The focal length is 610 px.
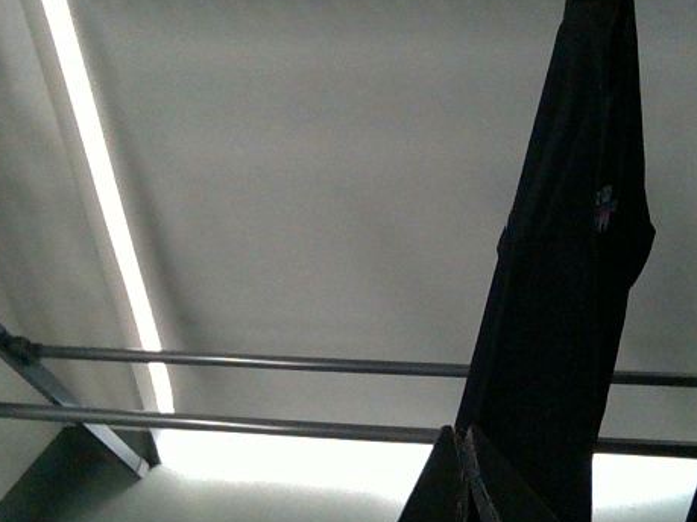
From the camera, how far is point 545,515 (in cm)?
7.2

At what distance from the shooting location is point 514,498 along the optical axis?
0.247 ft

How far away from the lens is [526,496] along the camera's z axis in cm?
7.6

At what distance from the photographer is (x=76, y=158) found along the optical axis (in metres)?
1.315

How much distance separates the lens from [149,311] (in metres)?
1.558
